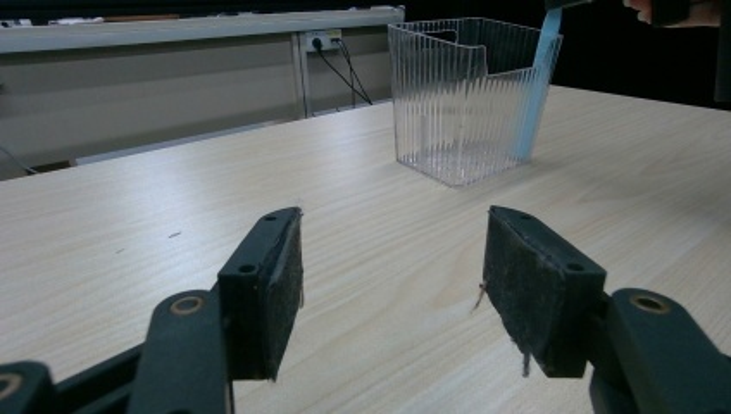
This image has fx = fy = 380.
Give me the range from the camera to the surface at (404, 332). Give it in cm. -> 17.1 centimetres
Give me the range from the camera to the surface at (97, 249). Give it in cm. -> 23.6 centimetres
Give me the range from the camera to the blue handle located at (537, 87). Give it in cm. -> 29.5 centimetres
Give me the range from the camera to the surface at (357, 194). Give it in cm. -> 29.5 centimetres
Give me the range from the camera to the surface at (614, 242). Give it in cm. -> 22.8 centimetres
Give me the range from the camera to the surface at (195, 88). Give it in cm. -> 141.1 centimetres
